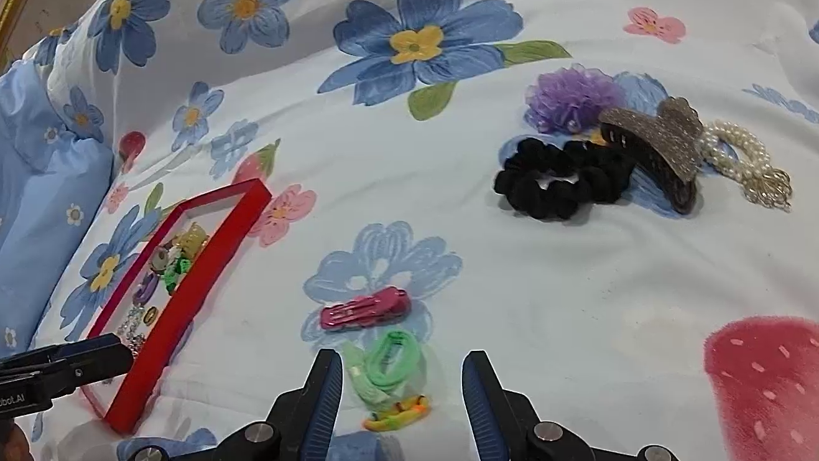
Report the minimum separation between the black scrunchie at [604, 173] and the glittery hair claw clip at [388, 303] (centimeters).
approximately 8.3 cm
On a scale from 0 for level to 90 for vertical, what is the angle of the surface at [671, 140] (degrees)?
approximately 12°
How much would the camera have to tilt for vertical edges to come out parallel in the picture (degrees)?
approximately 42°
